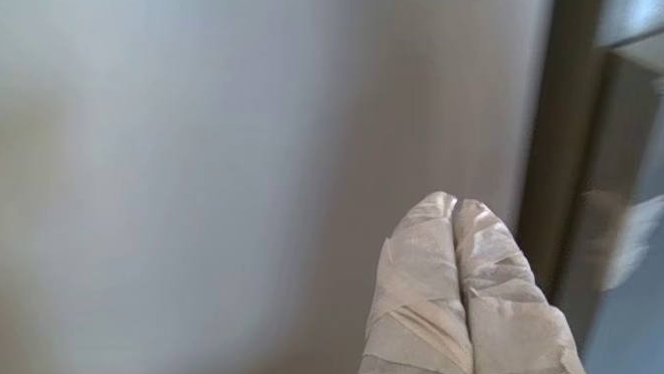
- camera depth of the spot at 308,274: 0.46 metres
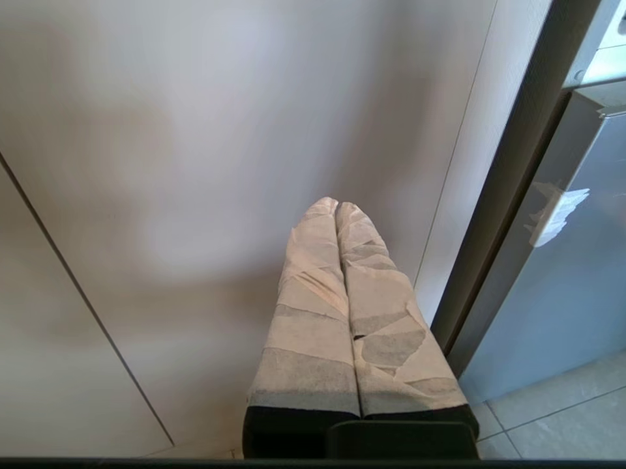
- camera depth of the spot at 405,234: 0.62 metres
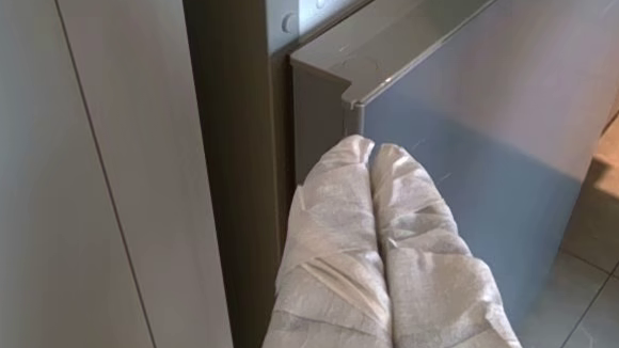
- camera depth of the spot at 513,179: 0.68 metres
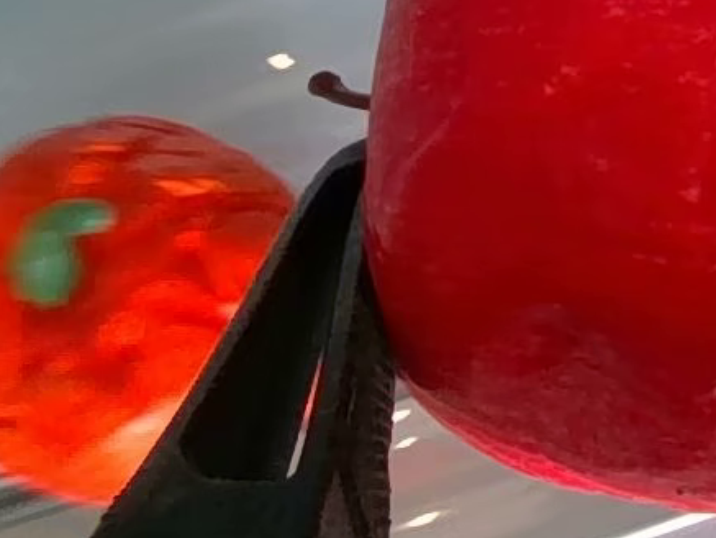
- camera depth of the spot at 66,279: 0.21 metres
